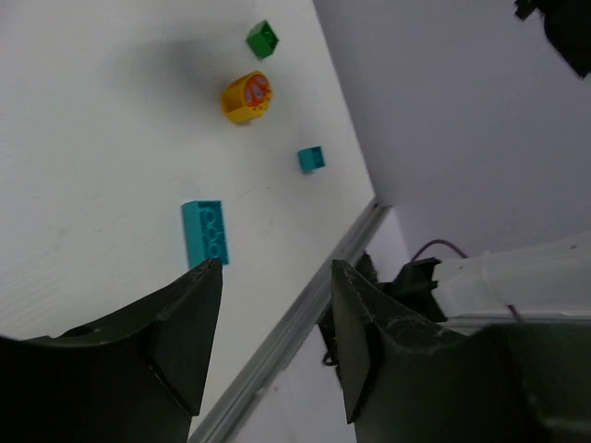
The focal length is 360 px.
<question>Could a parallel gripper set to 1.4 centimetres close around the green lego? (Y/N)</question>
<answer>N</answer>
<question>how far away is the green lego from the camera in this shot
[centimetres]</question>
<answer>44.6 centimetres</answer>
